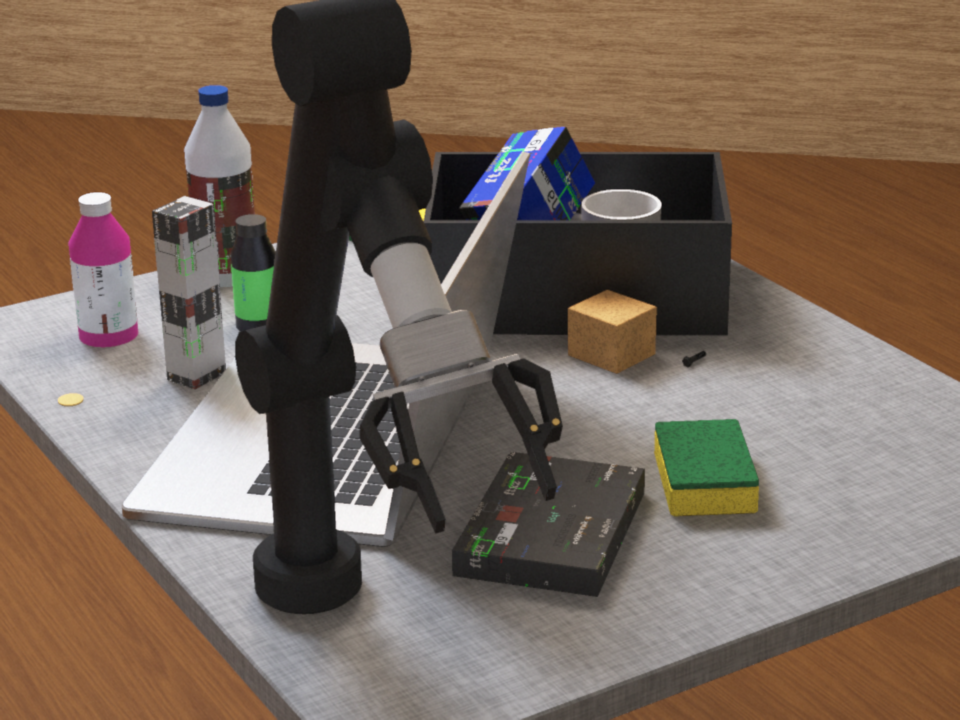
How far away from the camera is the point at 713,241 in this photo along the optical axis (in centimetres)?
201.2

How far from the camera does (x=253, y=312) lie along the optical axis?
206.5cm

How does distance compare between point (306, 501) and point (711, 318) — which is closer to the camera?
point (306, 501)

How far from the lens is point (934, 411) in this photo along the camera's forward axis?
1901 millimetres

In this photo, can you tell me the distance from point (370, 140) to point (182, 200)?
1.918 ft

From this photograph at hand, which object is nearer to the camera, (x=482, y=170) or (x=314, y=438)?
(x=314, y=438)

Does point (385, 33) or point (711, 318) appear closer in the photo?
point (385, 33)

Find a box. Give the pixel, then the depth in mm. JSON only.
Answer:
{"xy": [611, 331], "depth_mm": 1966}

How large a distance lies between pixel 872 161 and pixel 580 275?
2730 millimetres

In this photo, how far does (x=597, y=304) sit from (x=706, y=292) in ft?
0.377

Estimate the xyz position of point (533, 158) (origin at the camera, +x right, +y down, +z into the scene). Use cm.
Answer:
(5.4, -20.2, 207.7)

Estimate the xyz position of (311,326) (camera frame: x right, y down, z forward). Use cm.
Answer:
(-12.2, -2.4, 150.0)

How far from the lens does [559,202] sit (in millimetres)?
2087

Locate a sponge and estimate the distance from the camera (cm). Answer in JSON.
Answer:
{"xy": [706, 467], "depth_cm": 174.6}

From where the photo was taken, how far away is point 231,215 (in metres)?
2.150

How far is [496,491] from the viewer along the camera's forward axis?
1729mm

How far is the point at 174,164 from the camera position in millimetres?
4678

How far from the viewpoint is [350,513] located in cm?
172.6

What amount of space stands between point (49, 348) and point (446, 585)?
1.977 feet
